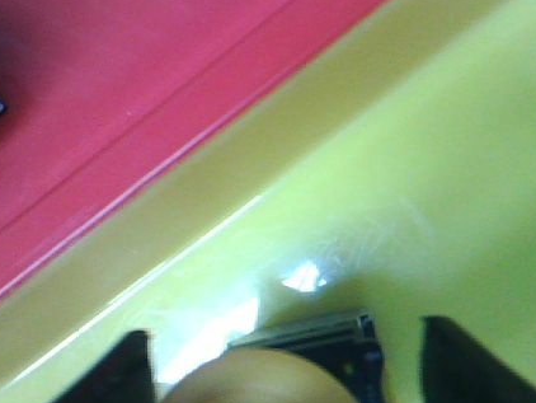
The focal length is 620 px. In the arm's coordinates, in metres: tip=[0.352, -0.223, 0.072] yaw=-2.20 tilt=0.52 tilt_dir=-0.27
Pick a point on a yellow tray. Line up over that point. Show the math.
Yellow tray: at (476, 162)
Where the gripper would land: (297, 373)
Error right in the picture ~ 0.039 m
Error up in the picture ~ 0.047 m
Picture right, in the arm's axes = (cos(yaw), sin(yaw)) = (cos(-2.20), sin(-2.20)) = (-0.589, -0.808)
Picture up, in the arm's axes = (-sin(yaw), cos(yaw)) = (0.808, -0.589)
Move = error right * picture right + error up * picture up = 0.039 * (-0.589, -0.808) + 0.047 * (0.808, -0.589) = (0.015, -0.059) m
Target = tip + move = (0.352, -0.223) + (0.015, -0.059) = (0.367, -0.282) m
Length of the move = sqrt(0.015**2 + (-0.059)**2) = 0.061 m
Lined up before moving (within 0.02 m)? 0.061 >= 0.02, so no
